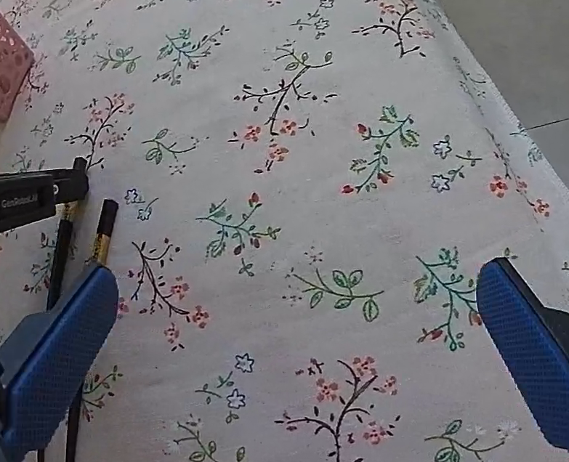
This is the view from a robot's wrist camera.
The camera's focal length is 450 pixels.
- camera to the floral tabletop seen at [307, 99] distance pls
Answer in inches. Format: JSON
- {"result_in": 9.5}
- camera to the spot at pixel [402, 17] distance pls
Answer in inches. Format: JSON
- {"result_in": 9.6}
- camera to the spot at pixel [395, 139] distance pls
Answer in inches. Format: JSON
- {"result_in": 8.7}
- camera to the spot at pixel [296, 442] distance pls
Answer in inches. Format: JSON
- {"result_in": 7.5}
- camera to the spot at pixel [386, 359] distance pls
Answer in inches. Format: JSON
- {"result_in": 7.6}
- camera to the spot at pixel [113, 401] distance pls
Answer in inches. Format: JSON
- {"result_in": 8.4}
